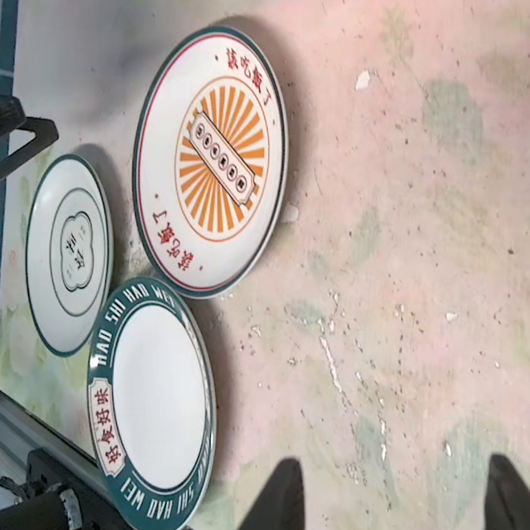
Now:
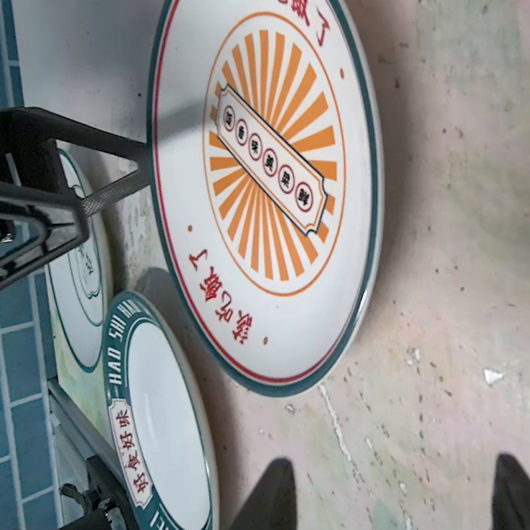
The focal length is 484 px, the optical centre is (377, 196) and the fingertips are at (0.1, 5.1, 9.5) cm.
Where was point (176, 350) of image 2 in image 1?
[188, 325]
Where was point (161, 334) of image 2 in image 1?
[168, 313]
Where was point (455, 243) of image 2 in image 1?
[434, 237]
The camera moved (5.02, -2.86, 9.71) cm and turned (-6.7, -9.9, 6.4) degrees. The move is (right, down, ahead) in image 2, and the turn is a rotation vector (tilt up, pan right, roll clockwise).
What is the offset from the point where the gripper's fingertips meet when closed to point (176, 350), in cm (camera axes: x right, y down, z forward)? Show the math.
Match in image 1: (188, 325)
Lens distortion: small
With the camera's turn undone = (188, 325) rotated by (6.7, 9.9, -6.4) degrees = (294, 276)
Shift in x = 294 - 176 = 118 px
Pixels from centre = 294 - 377 = -83 px
Depth = (focal length × move right - pixels from centre × move ahead) / shift = (484 × 5.02 - (-83) × 9.71) / 118 = (2429.68 - (-805.93)) / 118 = 3235.61 / 118 = 27.4 cm
Right of the camera ≈ -11.4 cm
Down from the camera ≈ 8.1 cm
Offset = (right, down, depth) - fingertips = (-11.4, 8.1, 27.4) - (0.1, 5.1, 9.5) = (-11.5, 3.0, 17.9) cm
Would closing now pinch that exact spot? no
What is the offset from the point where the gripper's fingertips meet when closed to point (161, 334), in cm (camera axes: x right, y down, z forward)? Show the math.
Match in image 1: (168, 313)
Lens distortion: small
With the camera's turn undone = (168, 313) rotated by (6.7, 9.9, -6.4) degrees = (275, 266)
Shift in x = 275 - 161 = 114 px
Pixels from centre = 275 - 377 = -102 px
Depth = (focal length × move right - pixels from centre × move ahead) / shift = (484 × 5.02 - (-102) × 9.71) / 114 = (2429.68 - (-990.42)) / 114 = 3420.1 / 114 = 30.0 cm
Right of the camera ≈ -13.4 cm
Down from the camera ≈ 8.0 cm
Offset = (right, down, depth) - fingertips = (-13.4, 8.0, 30.0) - (0.1, 5.1, 9.5) = (-13.5, 2.9, 20.5) cm
Would closing now pinch that exact spot? no
